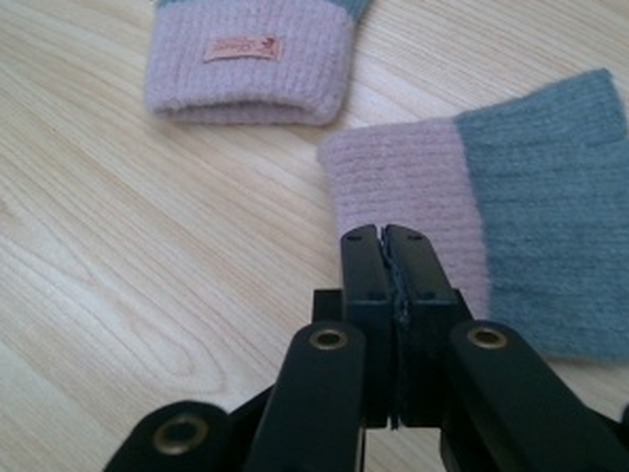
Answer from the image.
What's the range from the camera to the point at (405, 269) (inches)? Close to 3.3 in.
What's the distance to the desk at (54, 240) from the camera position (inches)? I'd say 7.6 in.
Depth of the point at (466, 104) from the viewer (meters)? Roughly 0.186 m from the viewpoint.
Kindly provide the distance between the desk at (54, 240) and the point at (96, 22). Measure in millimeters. approx 104 mm
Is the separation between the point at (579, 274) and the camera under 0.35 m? Yes.
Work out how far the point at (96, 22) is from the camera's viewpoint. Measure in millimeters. It's about 217 mm away.
